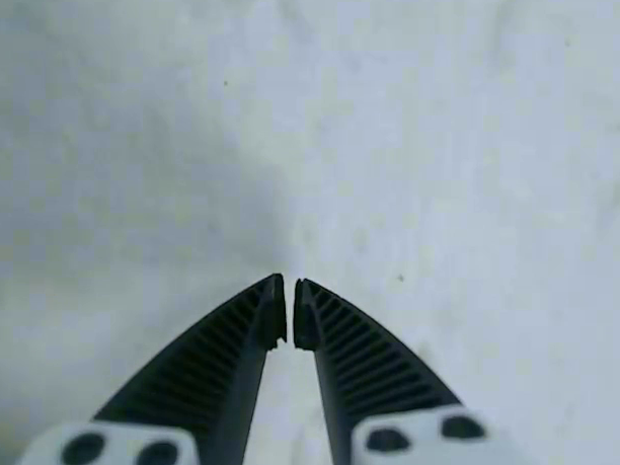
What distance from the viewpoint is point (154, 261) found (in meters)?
0.133

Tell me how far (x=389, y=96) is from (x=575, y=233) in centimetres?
7.2

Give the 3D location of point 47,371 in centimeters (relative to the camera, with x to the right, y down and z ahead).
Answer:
(-7.9, 4.2, 14.0)

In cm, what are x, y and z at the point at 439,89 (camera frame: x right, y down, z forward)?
(3.6, -3.9, 12.6)

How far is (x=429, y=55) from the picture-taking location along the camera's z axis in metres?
0.123

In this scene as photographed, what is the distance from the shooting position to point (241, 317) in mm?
112

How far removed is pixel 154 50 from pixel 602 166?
13.1 centimetres

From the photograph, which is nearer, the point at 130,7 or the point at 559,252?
the point at 130,7

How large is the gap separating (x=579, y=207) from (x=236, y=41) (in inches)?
4.35

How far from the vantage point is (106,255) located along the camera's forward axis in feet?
0.433

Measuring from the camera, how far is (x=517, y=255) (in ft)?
0.460

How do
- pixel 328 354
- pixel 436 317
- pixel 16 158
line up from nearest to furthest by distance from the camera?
pixel 328 354 → pixel 16 158 → pixel 436 317

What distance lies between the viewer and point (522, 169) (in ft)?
0.437

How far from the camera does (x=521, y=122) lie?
0.129 m

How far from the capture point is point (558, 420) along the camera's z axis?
0.517 feet

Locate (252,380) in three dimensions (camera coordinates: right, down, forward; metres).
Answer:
(-0.013, 0.034, 0.104)

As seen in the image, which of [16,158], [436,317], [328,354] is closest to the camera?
[328,354]

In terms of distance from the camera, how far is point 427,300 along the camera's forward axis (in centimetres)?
14.2

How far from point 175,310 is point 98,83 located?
0.217ft

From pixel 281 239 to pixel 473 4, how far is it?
3.24 inches

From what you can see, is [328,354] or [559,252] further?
[559,252]

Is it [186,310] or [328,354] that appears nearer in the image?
[328,354]

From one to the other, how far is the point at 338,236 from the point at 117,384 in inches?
3.27
